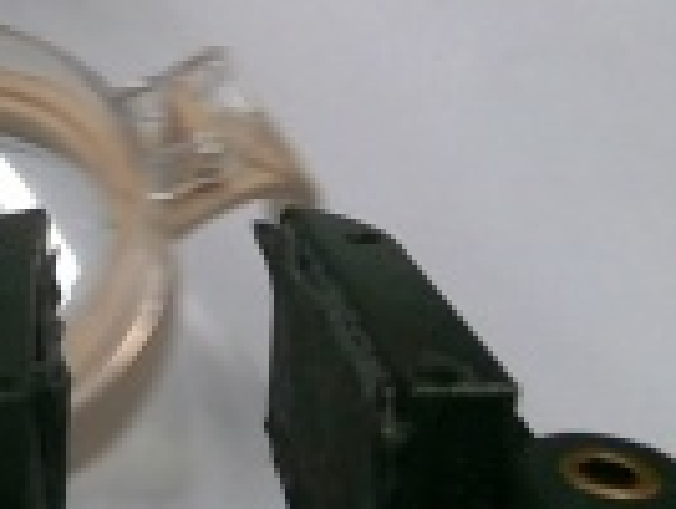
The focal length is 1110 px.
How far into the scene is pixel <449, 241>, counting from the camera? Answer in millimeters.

283 mm.

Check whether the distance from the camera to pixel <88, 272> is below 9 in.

Yes.

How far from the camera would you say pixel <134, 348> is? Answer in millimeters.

160 mm.

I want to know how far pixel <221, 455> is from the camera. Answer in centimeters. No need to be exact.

25 cm.

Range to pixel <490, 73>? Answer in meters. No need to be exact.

0.32 m.

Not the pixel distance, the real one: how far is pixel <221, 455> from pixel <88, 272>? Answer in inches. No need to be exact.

4 in.

